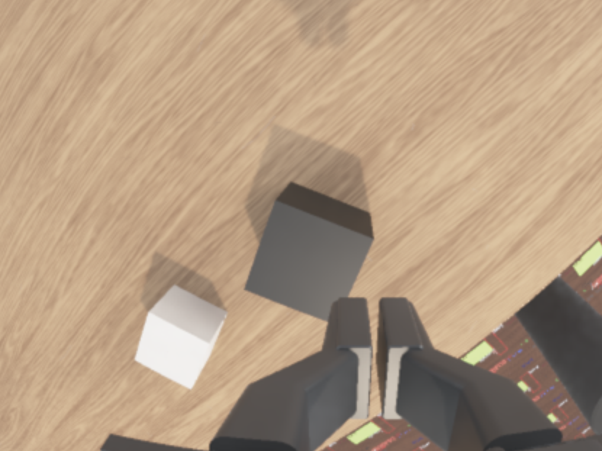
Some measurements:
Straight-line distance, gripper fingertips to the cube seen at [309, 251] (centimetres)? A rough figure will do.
About 12 centimetres
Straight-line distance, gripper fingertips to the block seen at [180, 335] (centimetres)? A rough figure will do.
About 20 centimetres
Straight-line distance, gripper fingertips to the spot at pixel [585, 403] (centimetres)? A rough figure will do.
About 35 centimetres
